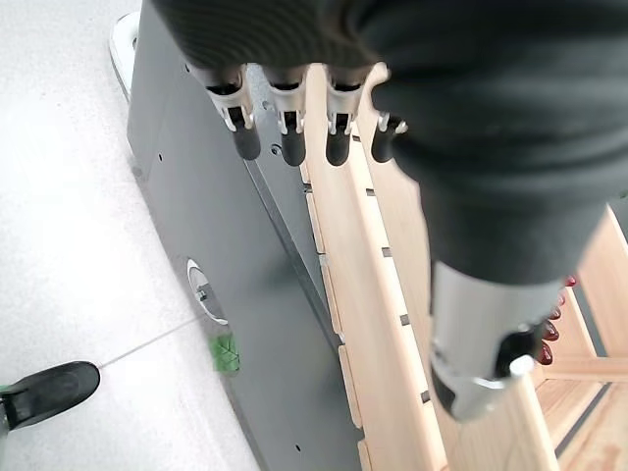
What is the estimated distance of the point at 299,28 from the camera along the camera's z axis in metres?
0.064

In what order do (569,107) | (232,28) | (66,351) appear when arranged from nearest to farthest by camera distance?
(569,107) → (232,28) → (66,351)

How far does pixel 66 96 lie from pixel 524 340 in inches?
32.51

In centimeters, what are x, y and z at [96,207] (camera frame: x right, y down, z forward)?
(-41.8, -8.3, 57.1)

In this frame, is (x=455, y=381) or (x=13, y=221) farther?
(x=13, y=221)

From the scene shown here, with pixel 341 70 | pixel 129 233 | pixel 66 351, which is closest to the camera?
pixel 341 70

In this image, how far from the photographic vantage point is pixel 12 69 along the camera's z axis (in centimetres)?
56.0

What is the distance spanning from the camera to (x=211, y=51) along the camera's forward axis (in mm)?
76

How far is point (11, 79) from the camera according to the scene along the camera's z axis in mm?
554

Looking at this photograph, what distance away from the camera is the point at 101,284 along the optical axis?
54.2 centimetres

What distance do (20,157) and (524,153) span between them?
0.754m

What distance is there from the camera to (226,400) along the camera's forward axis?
1.958 feet

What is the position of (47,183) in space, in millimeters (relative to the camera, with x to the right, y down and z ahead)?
(-485, -123, 543)

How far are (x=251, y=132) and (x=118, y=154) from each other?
2.002ft

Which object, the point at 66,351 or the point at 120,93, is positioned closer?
the point at 66,351

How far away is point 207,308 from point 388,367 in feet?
1.270

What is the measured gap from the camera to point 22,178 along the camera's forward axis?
52.5 cm

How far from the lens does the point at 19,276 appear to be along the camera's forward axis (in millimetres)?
490

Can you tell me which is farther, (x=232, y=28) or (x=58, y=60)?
(x=58, y=60)

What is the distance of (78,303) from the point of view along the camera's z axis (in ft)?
1.705

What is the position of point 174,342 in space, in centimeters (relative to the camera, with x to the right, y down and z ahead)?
(-27.6, 16.9, 57.5)

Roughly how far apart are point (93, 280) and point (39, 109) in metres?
0.341

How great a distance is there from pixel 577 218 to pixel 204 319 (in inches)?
25.18
